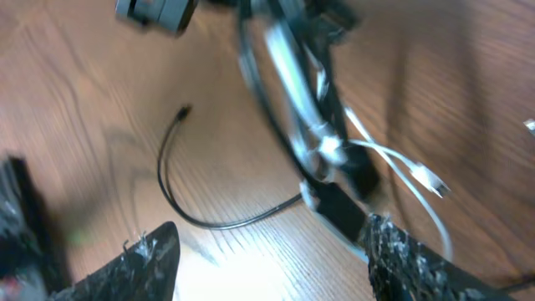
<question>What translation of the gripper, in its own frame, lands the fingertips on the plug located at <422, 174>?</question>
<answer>right by 14.4 centimetres, down by 5.2 centimetres, forward by 14.5 centimetres</answer>
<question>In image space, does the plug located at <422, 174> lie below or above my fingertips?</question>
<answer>above</answer>
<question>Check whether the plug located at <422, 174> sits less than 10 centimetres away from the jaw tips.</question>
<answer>nope</answer>
